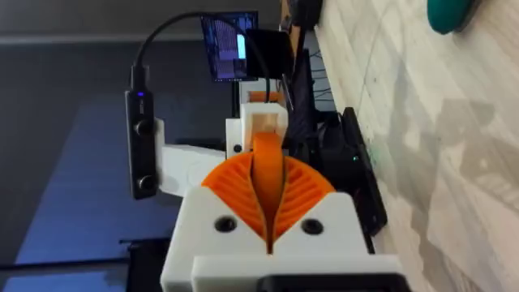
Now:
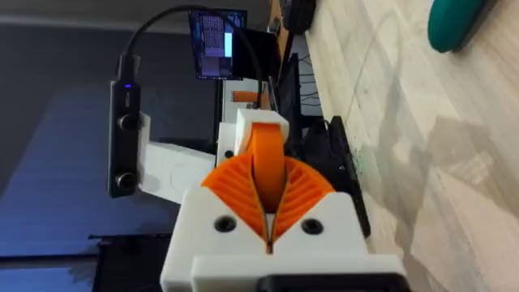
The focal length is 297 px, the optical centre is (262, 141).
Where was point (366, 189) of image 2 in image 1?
[380, 177]
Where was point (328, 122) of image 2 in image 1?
[341, 114]
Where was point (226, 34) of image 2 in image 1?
[238, 36]
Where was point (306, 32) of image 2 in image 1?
[316, 27]
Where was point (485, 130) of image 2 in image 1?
[490, 108]
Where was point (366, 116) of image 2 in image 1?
[377, 105]
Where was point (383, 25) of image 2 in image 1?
[388, 12]
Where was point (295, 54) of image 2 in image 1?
[306, 50]
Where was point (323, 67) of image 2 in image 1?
[333, 60]
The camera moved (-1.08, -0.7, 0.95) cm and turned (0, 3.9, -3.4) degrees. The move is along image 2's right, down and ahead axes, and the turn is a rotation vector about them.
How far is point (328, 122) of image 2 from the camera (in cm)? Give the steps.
Match in image 1: (341, 114)
Lens distortion: small
With the camera's turn undone = (341, 114) rotated by (0, -3.9, 3.4) degrees = (321, 118)
Parallax in x = 321 − 328 = -7 px, too small to triangulate
Depth by eye ≈ 55.0 cm
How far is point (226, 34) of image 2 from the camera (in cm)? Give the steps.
Match in image 1: (238, 36)
Lens distortion: small
With the camera's turn undone = (238, 36) rotated by (0, -3.9, 3.4) degrees = (224, 33)
Parallax in x = 224 − 226 = -2 px, too small to triangulate
Depth by eye ≈ 171.9 cm
